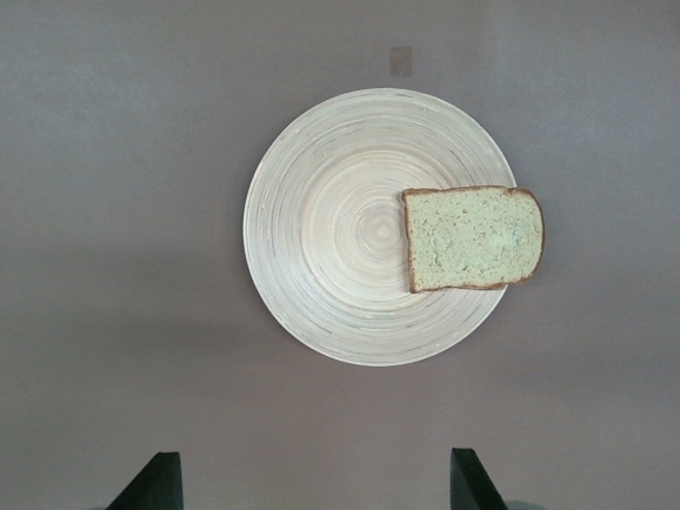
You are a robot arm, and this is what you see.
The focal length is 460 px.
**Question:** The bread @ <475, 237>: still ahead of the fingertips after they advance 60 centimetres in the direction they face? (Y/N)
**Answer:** N

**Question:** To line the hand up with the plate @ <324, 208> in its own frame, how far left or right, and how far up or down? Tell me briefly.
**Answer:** You'd move 1.6 centimetres left and 12.0 centimetres up.

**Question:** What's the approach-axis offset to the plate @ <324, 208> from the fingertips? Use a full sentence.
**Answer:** The axial distance from the jaws to the plate @ <324, 208> is 36.3 centimetres.

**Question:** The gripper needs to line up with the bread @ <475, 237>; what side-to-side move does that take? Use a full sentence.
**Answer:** The lateral offset of the bread @ <475, 237> from the gripper fingertips is 14.6 centimetres right.

